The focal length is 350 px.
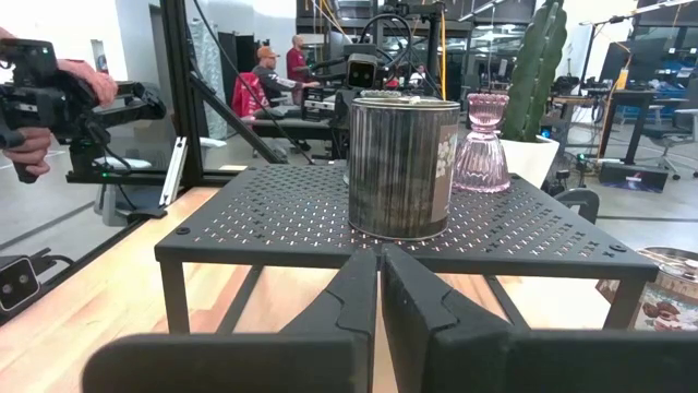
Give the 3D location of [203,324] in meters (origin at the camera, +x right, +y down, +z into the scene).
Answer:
(-0.146, 0.129, 0.361)

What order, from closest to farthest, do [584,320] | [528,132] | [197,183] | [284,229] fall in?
[284,229] → [584,320] → [528,132] → [197,183]

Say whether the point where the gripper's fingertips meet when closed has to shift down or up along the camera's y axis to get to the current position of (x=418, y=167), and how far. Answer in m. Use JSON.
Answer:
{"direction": "up", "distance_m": 0.038}

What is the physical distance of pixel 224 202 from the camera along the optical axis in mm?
308

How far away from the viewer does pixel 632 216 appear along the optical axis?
120.06 inches

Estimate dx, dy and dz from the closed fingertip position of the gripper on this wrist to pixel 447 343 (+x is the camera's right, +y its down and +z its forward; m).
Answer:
(0.006, 0.006, -0.050)

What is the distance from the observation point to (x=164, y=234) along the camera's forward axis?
554 mm

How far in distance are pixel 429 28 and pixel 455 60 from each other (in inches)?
159.19

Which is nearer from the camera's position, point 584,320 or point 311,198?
point 311,198

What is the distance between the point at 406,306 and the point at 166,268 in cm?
20.7

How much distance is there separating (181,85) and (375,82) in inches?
15.35

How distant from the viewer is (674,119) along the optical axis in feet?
13.785

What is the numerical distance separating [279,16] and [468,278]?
533.9 cm

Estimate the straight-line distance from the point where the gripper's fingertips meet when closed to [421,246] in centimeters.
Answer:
13.8

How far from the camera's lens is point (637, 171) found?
12.083 feet

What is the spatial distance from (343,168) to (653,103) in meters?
4.845

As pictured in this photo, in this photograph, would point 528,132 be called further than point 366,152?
Yes

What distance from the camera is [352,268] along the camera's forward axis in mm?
86

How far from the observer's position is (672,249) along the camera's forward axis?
13.27 inches

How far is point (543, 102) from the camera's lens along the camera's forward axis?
568 millimetres

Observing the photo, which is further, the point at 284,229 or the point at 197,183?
the point at 197,183

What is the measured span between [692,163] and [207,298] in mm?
5985

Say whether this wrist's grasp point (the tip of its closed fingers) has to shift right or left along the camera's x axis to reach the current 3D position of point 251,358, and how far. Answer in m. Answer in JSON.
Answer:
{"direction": "left", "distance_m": 0.020}

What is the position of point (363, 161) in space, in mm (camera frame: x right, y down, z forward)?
(12, -25, 242)

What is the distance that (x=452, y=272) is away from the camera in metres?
0.226

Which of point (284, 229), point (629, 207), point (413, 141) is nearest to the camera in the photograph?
point (413, 141)

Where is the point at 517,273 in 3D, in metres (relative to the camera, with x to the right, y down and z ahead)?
(0.109, 0.048, 0.224)
